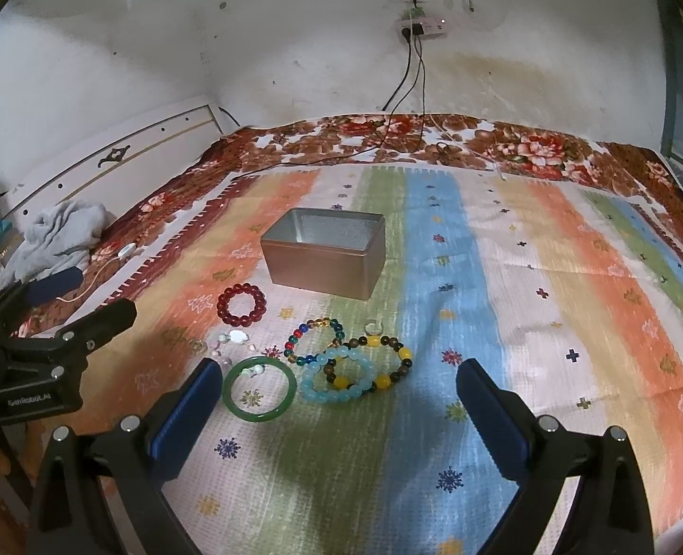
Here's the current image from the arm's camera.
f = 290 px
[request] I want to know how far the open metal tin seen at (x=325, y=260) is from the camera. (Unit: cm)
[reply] about 34.0 centimeters
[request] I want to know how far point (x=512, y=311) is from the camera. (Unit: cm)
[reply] about 30.8 centimeters
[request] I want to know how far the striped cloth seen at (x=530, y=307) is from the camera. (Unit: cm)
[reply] about 30.7 centimeters
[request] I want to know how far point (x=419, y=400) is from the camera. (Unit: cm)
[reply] about 23.4 centimeters
